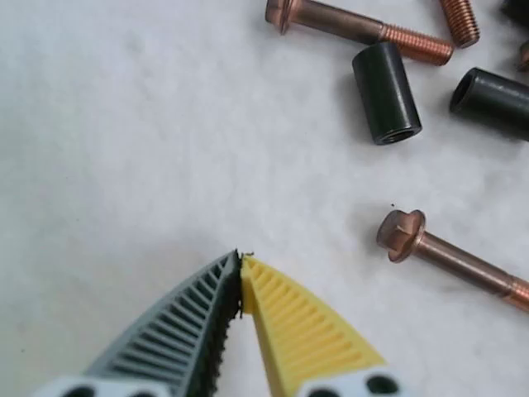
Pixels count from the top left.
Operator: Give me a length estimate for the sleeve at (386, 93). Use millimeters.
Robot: 35
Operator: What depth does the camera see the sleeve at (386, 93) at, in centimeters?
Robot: 13.0
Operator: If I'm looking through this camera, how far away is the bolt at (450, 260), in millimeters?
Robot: 124
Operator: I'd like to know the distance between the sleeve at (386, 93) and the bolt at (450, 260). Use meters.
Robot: 0.061
